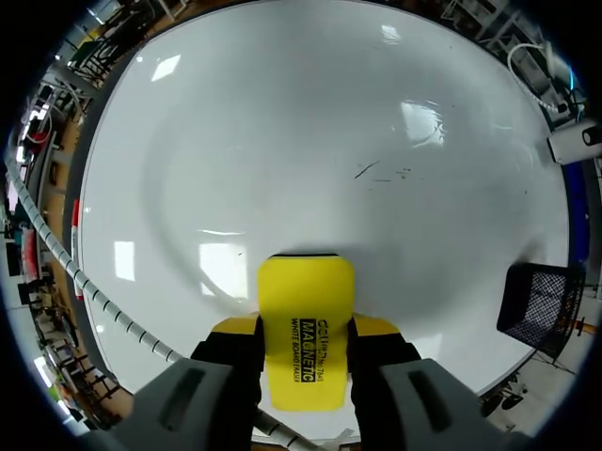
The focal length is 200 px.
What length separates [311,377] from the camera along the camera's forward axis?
8.7 cm

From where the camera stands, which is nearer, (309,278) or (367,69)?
(309,278)

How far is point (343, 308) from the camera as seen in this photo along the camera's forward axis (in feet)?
0.296

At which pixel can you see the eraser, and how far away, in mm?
[306,302], 91 mm

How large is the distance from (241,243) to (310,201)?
5.2cm

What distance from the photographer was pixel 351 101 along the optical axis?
0.126 meters

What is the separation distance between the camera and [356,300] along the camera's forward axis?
12.0cm

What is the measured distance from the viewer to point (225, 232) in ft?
0.403

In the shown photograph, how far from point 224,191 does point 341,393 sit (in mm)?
149

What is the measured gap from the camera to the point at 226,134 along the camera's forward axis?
0.414 ft

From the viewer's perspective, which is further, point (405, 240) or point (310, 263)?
point (405, 240)

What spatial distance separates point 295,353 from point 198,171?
0.443ft

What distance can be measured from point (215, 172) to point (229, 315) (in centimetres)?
10.0

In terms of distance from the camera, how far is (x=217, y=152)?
0.412 feet

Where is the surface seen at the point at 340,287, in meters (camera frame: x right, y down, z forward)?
(0.016, 0.027, 0.091)

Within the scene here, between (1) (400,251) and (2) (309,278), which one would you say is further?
(1) (400,251)

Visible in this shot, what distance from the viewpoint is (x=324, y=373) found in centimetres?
8.7

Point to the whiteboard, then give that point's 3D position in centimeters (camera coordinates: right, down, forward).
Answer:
[282,141], at (-1.6, -6.0, 12.5)

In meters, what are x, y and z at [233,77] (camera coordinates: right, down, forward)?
(-0.064, -0.136, 0.129)
